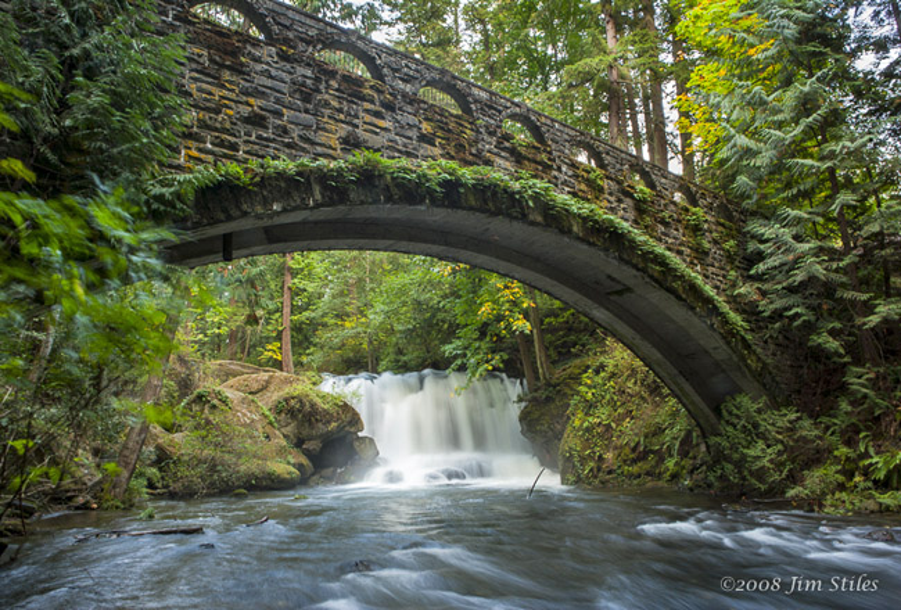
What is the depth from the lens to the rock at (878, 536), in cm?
480.7
